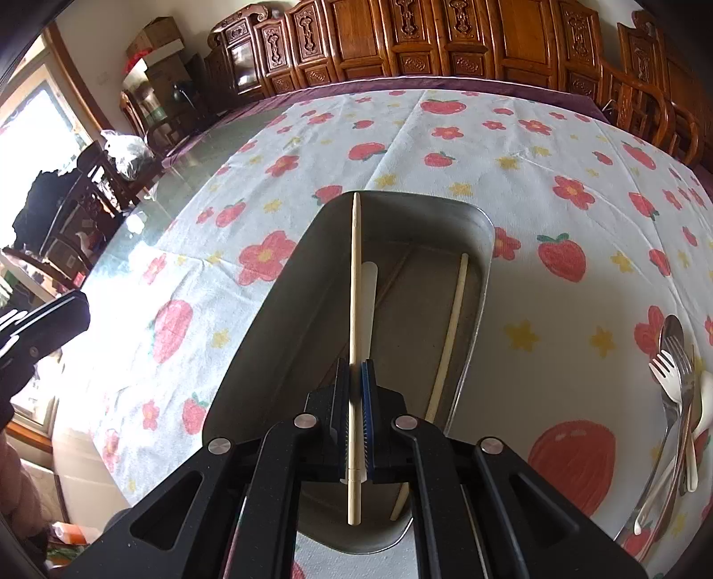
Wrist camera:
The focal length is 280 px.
Which is more close to camera, the point at (254, 161) or the point at (199, 398)?
The point at (199, 398).
Which has the larger distance to the camera, the point at (137, 418) or the point at (384, 469)?
The point at (137, 418).
Kindly provide the distance between the point at (384, 469) and the point at (137, 418). [cm]
28.8 cm.
What is the distance between the camera and the point at (463, 83) (cm)?
68.7 cm.
Tell me the distance from the viewpoint to the point at (531, 272). [cm]
18.3 cm.
At what distance from the camera does the point at (522, 127) appear (cm)?
29.3 cm.
